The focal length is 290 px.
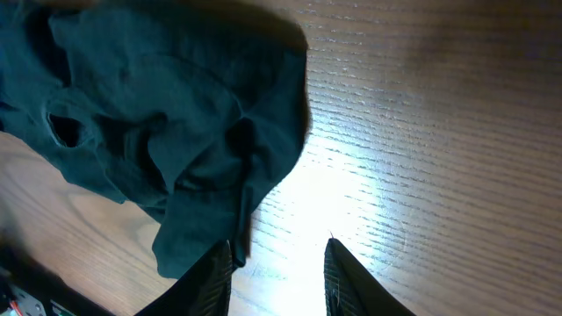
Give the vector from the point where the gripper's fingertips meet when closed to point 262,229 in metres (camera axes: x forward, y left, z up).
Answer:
(0.113, 0.012, -0.018)

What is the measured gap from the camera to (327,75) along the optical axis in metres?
0.150

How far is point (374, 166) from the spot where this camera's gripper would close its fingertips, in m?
0.087

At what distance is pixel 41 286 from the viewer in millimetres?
389

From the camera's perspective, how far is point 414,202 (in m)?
0.155

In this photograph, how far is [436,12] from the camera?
0.122 meters

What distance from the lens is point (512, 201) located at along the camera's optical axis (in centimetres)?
13.6

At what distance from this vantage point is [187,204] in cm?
18.1

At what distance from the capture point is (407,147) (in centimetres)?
14.7

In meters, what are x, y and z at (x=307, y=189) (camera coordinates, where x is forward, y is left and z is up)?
(0.180, -0.018, -0.020)

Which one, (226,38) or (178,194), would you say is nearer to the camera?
(226,38)

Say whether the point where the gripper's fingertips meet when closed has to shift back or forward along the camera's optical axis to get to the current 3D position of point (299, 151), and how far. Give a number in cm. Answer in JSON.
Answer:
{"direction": "forward", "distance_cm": 7.5}

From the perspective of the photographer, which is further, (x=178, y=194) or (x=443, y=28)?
(x=178, y=194)

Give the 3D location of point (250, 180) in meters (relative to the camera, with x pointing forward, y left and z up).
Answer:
(0.177, 0.017, -0.015)

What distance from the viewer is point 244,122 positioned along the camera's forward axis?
160 mm

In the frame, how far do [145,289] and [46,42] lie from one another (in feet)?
0.817

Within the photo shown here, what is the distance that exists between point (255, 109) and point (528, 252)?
0.156 m

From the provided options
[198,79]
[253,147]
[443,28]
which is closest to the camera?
[443,28]

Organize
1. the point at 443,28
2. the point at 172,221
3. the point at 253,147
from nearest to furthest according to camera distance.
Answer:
the point at 443,28
the point at 253,147
the point at 172,221

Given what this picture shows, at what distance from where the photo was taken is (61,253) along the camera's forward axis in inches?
14.11

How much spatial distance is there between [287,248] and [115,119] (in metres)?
0.145

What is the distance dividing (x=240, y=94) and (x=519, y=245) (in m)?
0.160

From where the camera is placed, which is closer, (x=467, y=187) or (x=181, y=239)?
(x=467, y=187)

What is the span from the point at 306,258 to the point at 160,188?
0.363 ft

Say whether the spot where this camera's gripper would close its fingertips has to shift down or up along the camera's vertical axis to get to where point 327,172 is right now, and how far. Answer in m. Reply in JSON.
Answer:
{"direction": "up", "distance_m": 0.025}

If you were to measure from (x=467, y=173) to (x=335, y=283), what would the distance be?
0.338ft

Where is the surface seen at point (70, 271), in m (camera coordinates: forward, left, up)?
(0.367, 0.270, -0.150)
